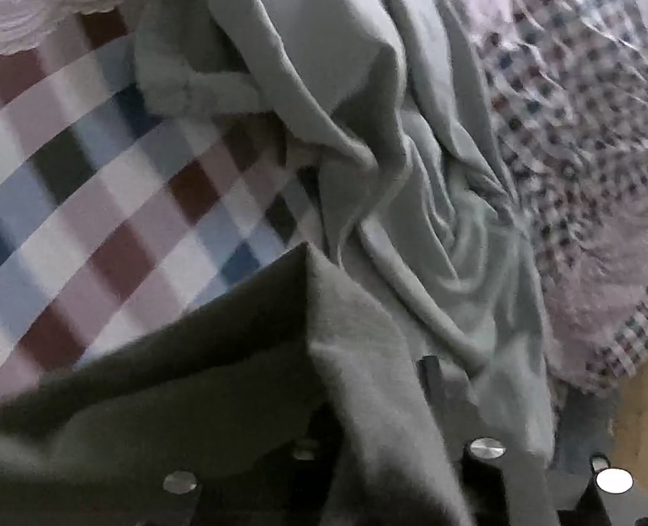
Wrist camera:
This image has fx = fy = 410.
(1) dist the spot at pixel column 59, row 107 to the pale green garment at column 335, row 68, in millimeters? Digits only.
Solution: 127
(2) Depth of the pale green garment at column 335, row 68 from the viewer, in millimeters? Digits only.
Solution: 184
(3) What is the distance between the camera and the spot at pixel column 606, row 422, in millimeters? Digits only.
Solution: 955
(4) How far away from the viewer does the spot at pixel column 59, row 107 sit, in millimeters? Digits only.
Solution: 125
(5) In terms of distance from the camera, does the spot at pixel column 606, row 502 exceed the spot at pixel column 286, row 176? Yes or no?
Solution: no
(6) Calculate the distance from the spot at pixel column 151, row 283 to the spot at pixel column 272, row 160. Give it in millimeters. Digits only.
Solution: 99
